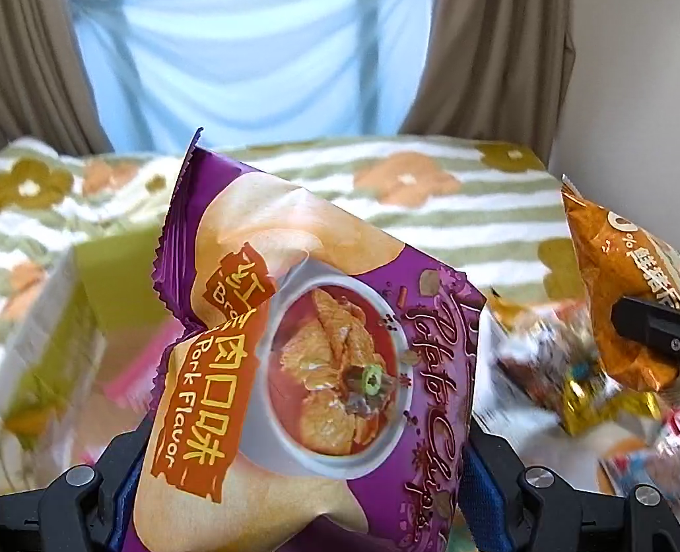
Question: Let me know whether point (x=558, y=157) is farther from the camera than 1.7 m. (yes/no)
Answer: no

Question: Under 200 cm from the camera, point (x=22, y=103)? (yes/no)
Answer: yes

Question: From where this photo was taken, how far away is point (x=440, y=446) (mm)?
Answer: About 81 mm from the camera.

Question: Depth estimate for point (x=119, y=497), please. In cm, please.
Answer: Somewhere near 6.5 cm.

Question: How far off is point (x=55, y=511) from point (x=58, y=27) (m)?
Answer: roughly 1.663 m

